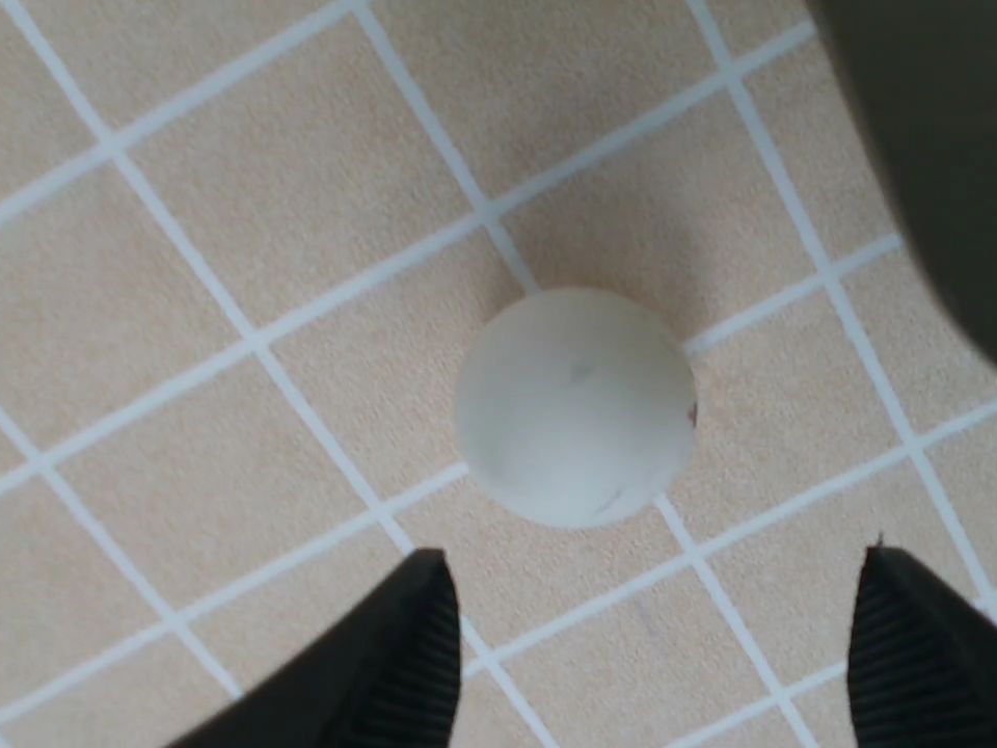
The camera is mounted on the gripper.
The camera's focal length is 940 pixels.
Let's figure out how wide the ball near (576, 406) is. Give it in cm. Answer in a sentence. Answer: The ball near (576, 406) is approximately 3.6 cm in width.
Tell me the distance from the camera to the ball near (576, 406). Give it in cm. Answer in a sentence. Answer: The picture puts the ball near (576, 406) at a depth of 13.1 cm.
